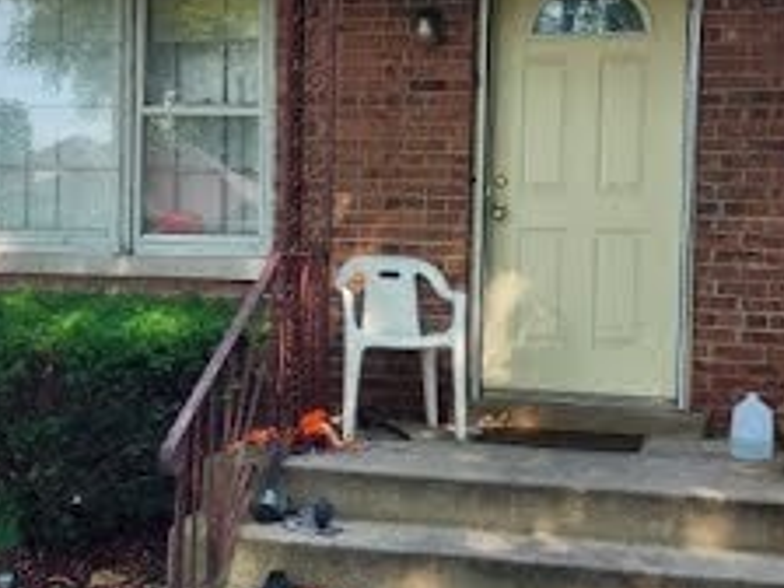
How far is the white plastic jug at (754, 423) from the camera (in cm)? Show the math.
Edges: (751, 392), (751, 462)
Physical span ~ 28.8 cm
Span in the image = 462 - 392 = 70 px
Focal length ~ 1240 px
Distance from the camera = focal length * physical span / span in the image = 1240 * 28.8 / 70 = 510.2 cm
